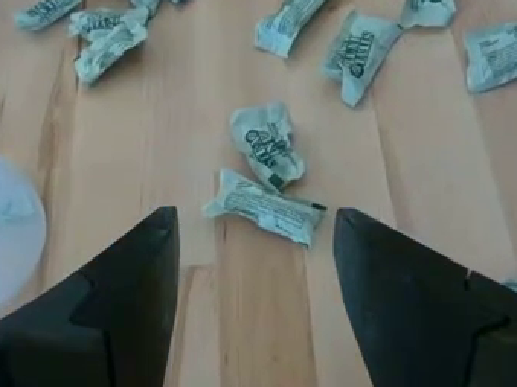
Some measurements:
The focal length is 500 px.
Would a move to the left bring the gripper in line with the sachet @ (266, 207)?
No.
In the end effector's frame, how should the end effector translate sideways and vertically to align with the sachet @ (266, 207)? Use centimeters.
1.5 to the right, then 5.5 down
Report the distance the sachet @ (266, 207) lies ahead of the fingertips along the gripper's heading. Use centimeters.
11.7
